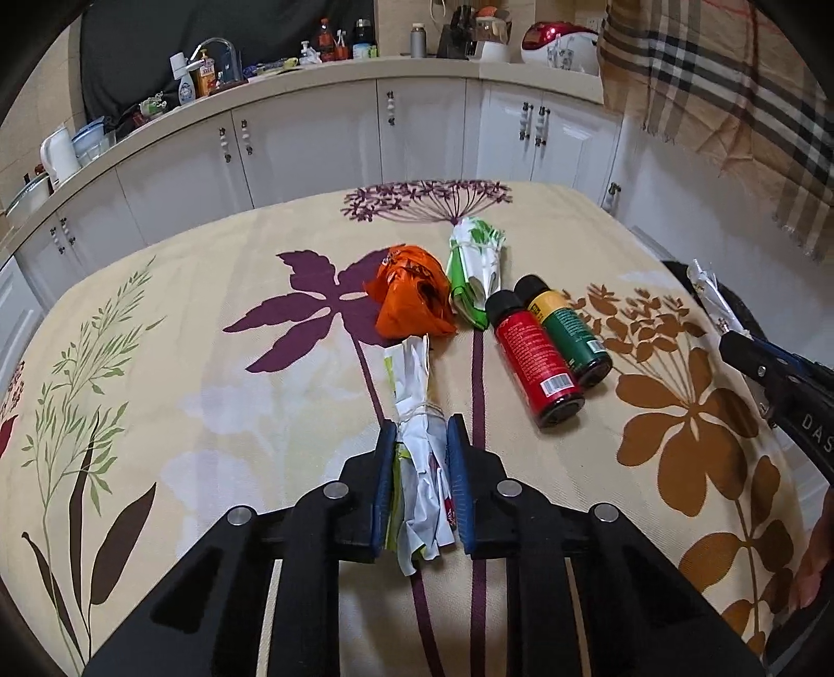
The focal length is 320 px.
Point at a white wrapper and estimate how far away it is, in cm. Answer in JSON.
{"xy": [424, 529], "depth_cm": 8.7}
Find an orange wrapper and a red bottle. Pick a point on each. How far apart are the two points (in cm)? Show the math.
Orange wrapper: at (409, 285), depth ≈ 13.8 cm
Red bottle: at (548, 384), depth ≈ 12.1 cm
Offset across the image ≈ 7.0 cm
Depth offset = 13.8 - 12.1 = 1.7 cm
Distance = √(offset across the image² + depth offset²) = √(7.0² + 1.7²) = 7.2 cm
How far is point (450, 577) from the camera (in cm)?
9.3
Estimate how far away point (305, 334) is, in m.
0.167
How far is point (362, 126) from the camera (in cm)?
79.5
